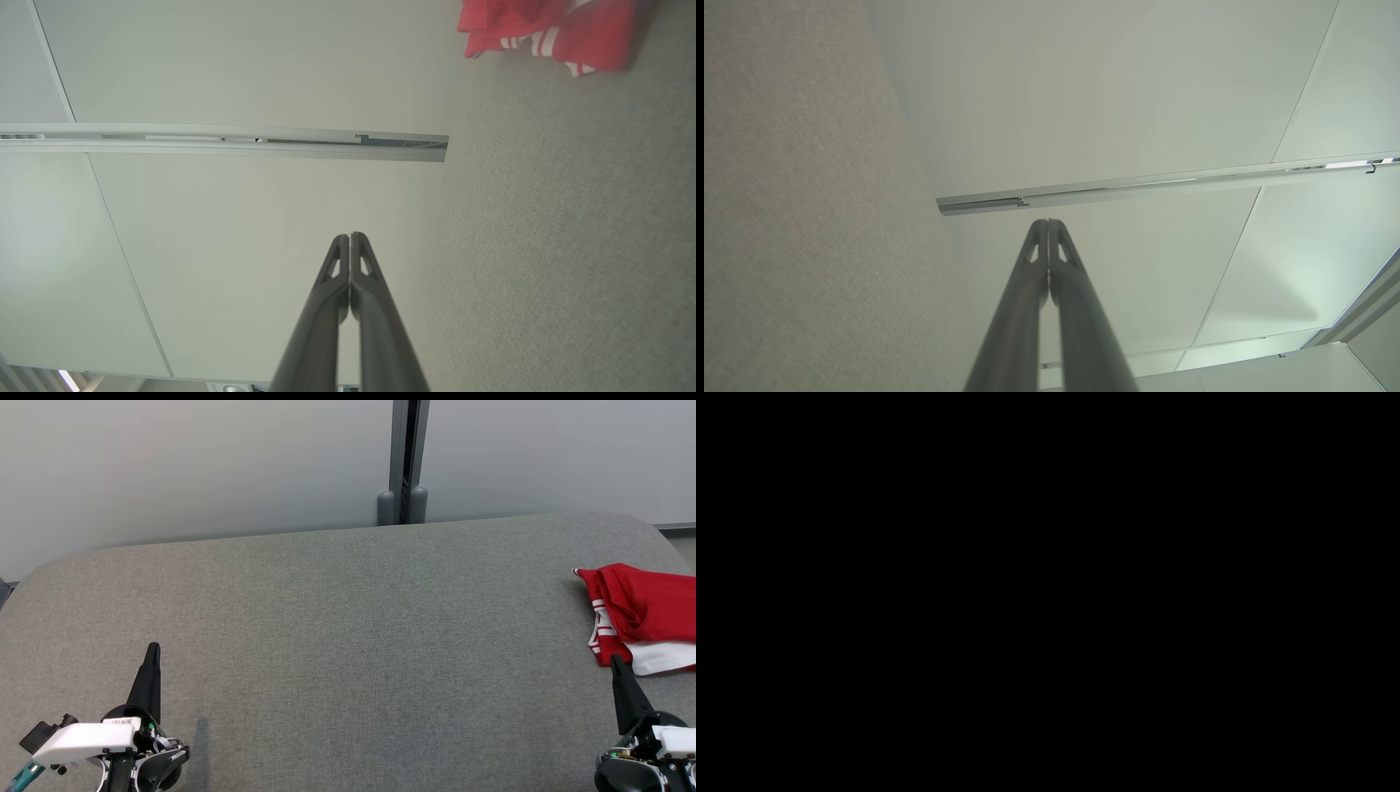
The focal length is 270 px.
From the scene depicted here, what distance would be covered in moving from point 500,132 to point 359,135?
0.48 meters

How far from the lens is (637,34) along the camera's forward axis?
0.13 metres

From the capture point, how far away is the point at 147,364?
1.00m

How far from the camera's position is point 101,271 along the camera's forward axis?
856 mm

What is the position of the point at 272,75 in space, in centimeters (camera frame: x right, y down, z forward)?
(-17.9, -28.4, 66.3)

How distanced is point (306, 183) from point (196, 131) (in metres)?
0.31

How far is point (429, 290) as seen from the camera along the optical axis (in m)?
0.43

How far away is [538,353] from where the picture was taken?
0.575ft

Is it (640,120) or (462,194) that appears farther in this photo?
(462,194)

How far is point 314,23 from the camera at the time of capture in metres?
0.62

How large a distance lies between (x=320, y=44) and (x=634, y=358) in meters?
0.70

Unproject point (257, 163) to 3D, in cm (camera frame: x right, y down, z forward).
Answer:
(-24.7, -8.8, 74.0)

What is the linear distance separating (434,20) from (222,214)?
0.73 metres

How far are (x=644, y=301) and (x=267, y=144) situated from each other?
28.59 inches

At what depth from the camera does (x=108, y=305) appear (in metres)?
0.91

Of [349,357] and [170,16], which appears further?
[349,357]

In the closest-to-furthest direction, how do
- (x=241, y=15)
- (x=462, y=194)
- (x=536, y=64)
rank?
(x=536, y=64) → (x=462, y=194) → (x=241, y=15)

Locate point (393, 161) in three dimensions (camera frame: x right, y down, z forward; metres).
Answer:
(0.119, -0.092, 0.727)

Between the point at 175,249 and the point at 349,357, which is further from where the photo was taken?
the point at 349,357

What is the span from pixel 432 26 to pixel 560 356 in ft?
2.17

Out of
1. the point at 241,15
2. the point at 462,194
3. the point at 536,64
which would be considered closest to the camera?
the point at 536,64

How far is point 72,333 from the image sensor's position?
96.0 centimetres

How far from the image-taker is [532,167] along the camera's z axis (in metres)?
0.20
